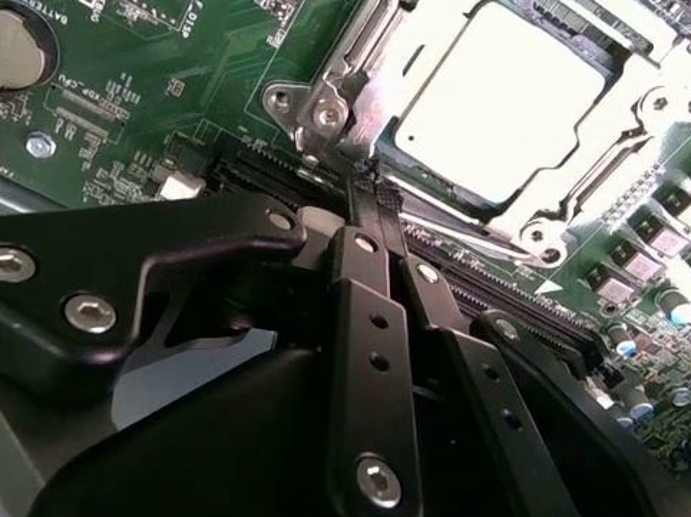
Where in the image can you see a round coin battery?
Answer:
(7, 46)
What's the range from the camera to the green board seen at (194, 83)? (Unit: cm) Just the number.
Answer:
14.6
What is the distance between the camera and the surface at (561, 238)? (Unit: cm) Just the number.
Answer:
17.3
